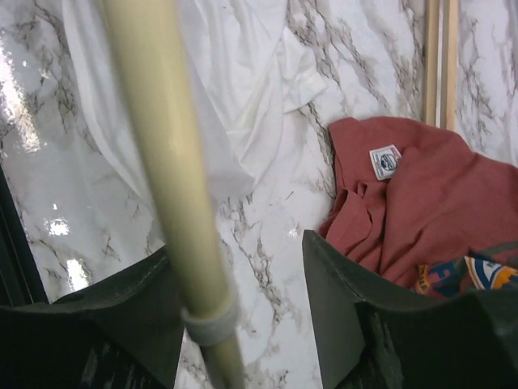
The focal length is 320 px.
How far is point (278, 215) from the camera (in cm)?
36.1
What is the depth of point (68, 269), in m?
0.286
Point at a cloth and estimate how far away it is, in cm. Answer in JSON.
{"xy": [447, 206], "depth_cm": 36.6}
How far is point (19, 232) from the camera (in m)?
0.271
